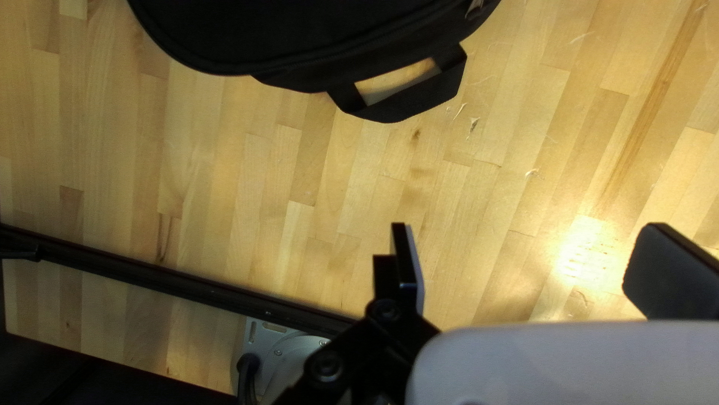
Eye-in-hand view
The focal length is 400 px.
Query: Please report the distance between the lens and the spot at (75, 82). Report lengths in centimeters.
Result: 39.5 cm
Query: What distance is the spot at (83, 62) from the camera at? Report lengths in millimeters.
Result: 388 mm
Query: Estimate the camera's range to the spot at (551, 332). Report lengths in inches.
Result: 3.1 in
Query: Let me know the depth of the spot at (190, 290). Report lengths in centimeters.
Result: 44.0 cm
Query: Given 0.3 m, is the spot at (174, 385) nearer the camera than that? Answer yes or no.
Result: No
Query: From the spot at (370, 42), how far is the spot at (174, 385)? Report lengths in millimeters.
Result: 472 mm
